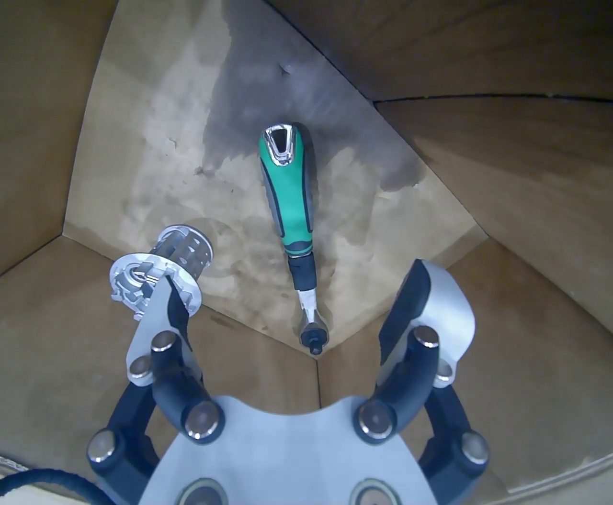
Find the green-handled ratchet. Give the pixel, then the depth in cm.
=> (x=287, y=190), 14.1 cm
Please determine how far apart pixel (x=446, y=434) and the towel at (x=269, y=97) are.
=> I can't tell, because I don't see any towel.
